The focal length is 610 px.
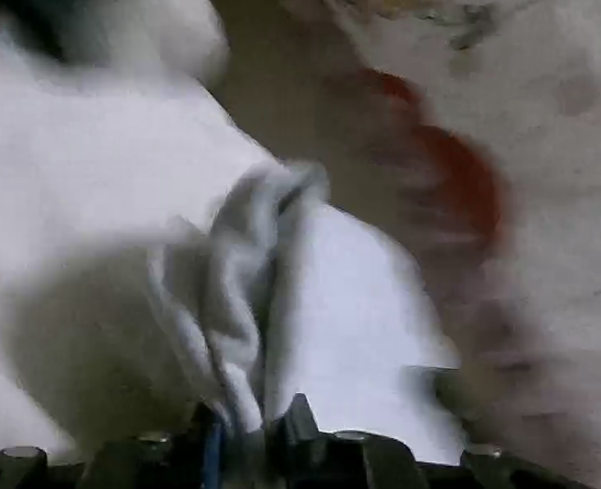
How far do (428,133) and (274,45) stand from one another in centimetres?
16.8

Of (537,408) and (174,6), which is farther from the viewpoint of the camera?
(537,408)

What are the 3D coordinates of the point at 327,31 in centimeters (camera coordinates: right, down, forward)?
(2.7, -19.8, 54.6)

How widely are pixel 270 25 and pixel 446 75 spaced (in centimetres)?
17.4

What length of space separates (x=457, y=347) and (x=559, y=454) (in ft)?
0.470

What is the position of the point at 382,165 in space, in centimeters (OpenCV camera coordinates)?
(7.3, -7.1, 54.1)

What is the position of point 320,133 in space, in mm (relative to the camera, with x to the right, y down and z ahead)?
(19, -102, 553)

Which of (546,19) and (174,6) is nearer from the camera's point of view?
(174,6)

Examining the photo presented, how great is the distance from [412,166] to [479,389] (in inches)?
8.35

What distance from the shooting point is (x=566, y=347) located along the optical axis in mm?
500

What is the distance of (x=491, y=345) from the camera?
524 millimetres

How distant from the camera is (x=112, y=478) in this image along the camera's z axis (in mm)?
82

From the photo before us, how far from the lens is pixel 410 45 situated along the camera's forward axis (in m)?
0.524

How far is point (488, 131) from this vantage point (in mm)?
512

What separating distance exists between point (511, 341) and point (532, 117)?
197 millimetres

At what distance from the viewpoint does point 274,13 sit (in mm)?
558

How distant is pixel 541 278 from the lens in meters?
0.505

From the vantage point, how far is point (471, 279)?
524mm

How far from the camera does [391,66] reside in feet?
1.742
